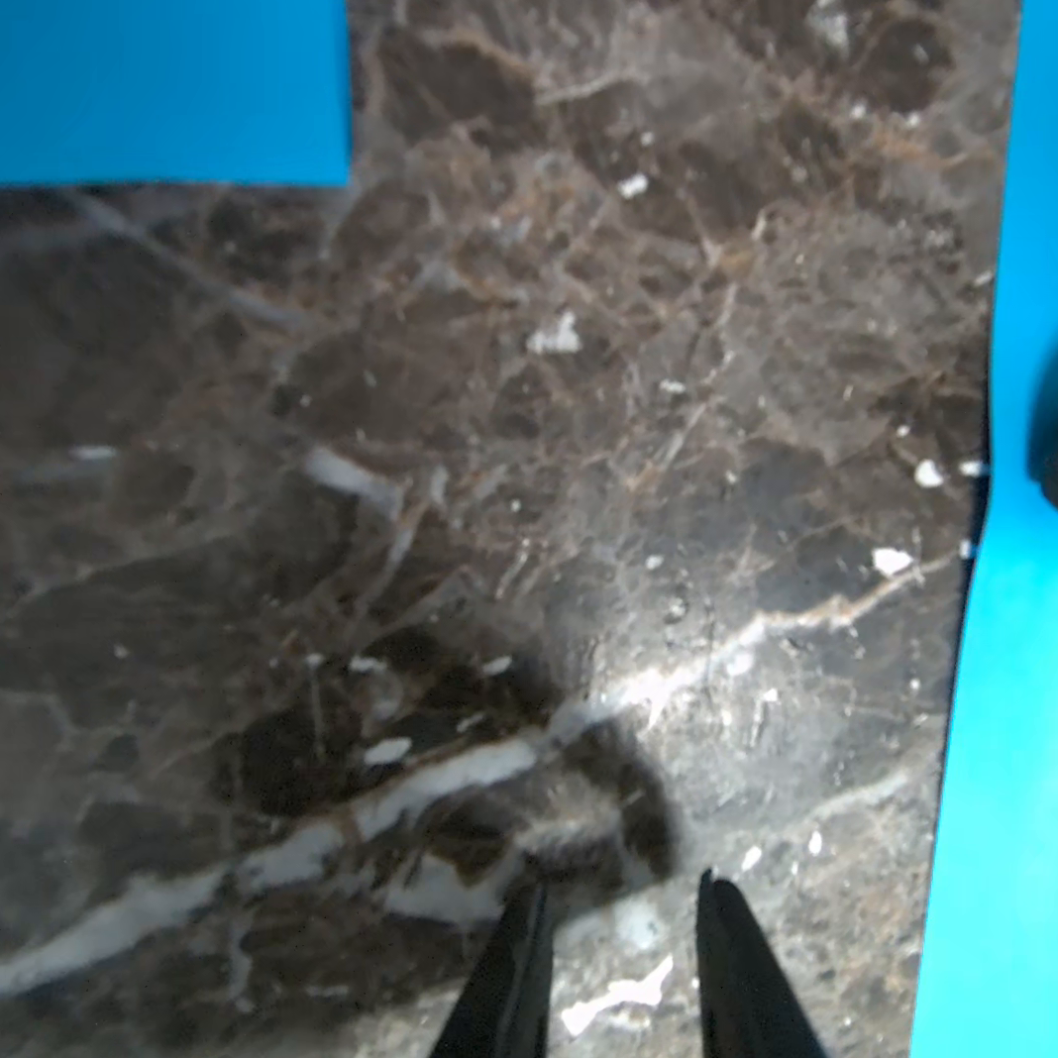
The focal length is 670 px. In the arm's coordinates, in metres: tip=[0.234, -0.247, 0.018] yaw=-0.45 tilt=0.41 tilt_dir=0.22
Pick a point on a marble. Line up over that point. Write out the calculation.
Marble: at (659, 678)
Going straight down, the gripper lands at: (604, 886)
Gap right in the picture ≈ 0.008 m
Gap up in the picture ≈ 0.031 m
Picture right, in the arm's axes = (cos(yaw), sin(yaw)) = (cos(-0.45), sin(-0.45)) = (0.900, -0.435)
Picture up, in the arm's axes = (-sin(yaw), cos(yaw)) = (0.435, 0.900)
Move = gap right × picture right + gap up × picture up = 0.008 × (0.900, -0.435) + 0.031 × (0.435, 0.900) = (0.021, 0.024) m
New position = tip + move = (0.234, -0.247) + (0.021, 0.024) = (0.255, -0.223) m
Distance to move = √(0.021² + 0.024²) = 0.032 m
Already lined up (within 0.02 m)? 0.032 ≥ 0.02, so no
